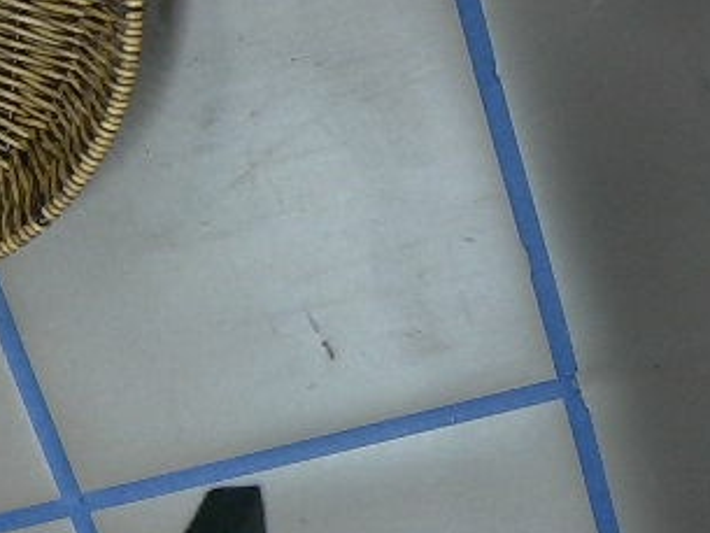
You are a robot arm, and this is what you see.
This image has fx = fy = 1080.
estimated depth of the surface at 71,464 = 20.9 inches
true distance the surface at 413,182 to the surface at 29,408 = 8.2 inches
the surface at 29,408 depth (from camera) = 20.6 inches
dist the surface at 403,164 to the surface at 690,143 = 4.8 inches
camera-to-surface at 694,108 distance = 17.2 inches
